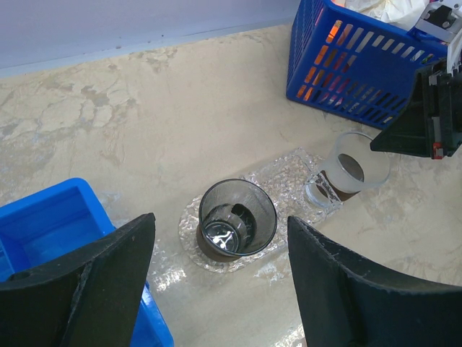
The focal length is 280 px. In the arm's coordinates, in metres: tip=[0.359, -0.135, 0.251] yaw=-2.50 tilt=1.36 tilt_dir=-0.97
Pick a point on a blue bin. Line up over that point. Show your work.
Blue bin: pixel (354, 63)
Going straight down, the gripper lands at: (187, 287)
Gap right in the picture ≈ 0.222 m
Gap up in the picture ≈ 0.315 m
Picture right, in the arm's axes = (cos(yaw), sin(yaw)) = (cos(-2.50), sin(-2.50)) = (-0.801, -0.598)
Picture up, in the arm's axes = (-sin(yaw), cos(yaw)) = (0.598, -0.801)
Move = gap right × picture right + gap up × picture up = 0.222 × (-0.801, -0.598) + 0.315 × (0.598, -0.801) = (0.011, -0.385) m
Target = tip + move = (0.359, -0.135) + (0.011, -0.385) = (0.370, -0.520) m
Length of the move = √(0.011² + (-0.385)²) = 0.385 m
Lined up before the move (within 0.02 m)? 0.385 ≥ 0.02, so no
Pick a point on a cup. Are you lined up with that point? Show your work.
Cup: pixel (238, 220)
Going straight down, the gripper lands at: (187, 287)
Gap right in the picture ≈ 0.054 m
Gap up in the picture ≈ 0.074 m
Picture right, in the arm's axes = (cos(yaw), sin(yaw)) = (cos(-2.50), sin(-2.50)) = (-0.801, -0.598)
Picture up, in the arm's axes = (-sin(yaw), cos(yaw)) = (0.598, -0.801)
Move = gap right × picture right + gap up × picture up = 0.054 × (-0.801, -0.598) + 0.074 × (0.598, -0.801) = (0.001, -0.092) m
Target = tip + move = (0.359, -0.135) + (0.001, -0.092) = (0.360, -0.227) m
Length of the move = √(0.001² + (-0.092)²) = 0.092 m
Lined up (within 0.02 m)? 0.092 ≥ 0.02, so no
